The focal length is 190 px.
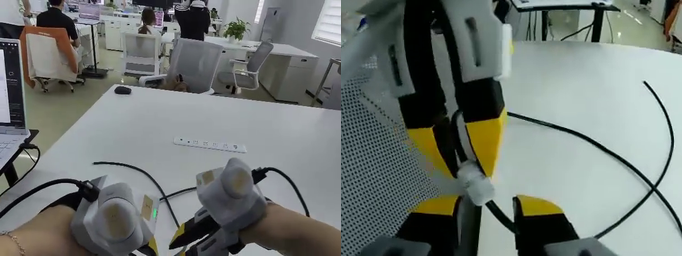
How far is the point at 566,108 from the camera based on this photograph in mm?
351

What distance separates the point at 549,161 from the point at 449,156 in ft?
0.643

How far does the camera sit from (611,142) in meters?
0.303

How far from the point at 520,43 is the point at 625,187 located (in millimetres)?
445

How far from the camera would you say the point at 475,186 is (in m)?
0.116

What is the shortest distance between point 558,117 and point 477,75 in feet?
0.880

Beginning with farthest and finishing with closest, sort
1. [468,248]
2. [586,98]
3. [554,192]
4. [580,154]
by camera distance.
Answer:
[586,98] → [580,154] → [554,192] → [468,248]

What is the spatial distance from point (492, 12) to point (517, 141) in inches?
9.70

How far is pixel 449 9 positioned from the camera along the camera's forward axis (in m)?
0.076

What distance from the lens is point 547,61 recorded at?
1.458 feet

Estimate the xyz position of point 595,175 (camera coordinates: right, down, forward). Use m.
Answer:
(0.129, 0.074, 0.269)

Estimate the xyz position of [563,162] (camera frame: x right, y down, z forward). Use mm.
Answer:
(81, 54, 285)

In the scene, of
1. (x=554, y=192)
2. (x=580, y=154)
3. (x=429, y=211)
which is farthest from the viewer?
(x=580, y=154)

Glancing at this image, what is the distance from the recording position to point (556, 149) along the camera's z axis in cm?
30.0

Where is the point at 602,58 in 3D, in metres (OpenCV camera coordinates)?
(0.253, -0.185, 0.456)

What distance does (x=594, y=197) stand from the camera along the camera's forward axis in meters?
0.247

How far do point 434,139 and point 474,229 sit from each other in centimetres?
17.7

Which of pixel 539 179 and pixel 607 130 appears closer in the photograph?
pixel 539 179

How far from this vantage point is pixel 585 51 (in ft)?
1.559

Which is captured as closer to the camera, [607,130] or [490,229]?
[490,229]

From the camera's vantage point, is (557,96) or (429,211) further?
(557,96)

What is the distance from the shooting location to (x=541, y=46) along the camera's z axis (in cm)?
49.0

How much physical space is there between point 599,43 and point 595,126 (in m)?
0.338
